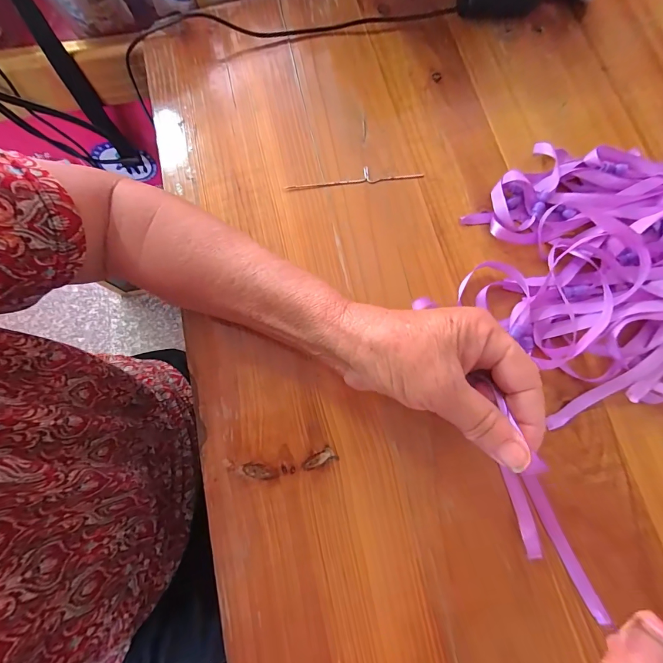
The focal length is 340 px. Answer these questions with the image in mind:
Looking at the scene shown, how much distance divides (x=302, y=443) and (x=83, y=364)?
0.631ft

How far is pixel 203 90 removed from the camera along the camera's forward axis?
1.073ft

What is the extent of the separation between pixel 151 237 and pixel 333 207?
0.15 m

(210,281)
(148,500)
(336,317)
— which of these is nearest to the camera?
(336,317)

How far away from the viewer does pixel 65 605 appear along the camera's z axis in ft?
0.81

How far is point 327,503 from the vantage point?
250 mm

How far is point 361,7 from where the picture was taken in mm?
346

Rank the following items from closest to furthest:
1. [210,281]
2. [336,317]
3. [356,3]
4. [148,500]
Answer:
1. [336,317]
2. [210,281]
3. [148,500]
4. [356,3]

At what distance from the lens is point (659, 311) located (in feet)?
0.82

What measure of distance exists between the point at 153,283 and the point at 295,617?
0.825 feet

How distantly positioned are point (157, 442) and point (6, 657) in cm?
18.1

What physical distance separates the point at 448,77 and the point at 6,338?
419mm

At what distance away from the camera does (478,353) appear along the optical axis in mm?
179

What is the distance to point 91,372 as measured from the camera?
0.962ft

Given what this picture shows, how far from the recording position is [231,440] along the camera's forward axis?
0.26 metres

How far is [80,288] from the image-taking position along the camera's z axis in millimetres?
1054

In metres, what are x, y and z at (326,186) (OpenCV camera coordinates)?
(-0.005, -0.128, 0.299)

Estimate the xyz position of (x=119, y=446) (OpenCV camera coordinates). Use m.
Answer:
(-0.190, 0.103, 0.308)

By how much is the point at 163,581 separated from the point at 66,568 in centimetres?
12.6

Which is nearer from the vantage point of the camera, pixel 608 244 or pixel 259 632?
pixel 259 632

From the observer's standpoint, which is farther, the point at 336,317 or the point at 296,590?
the point at 296,590

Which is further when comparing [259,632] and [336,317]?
[259,632]

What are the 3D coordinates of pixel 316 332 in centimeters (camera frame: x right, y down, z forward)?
(-0.9, 0.1, 19.9)
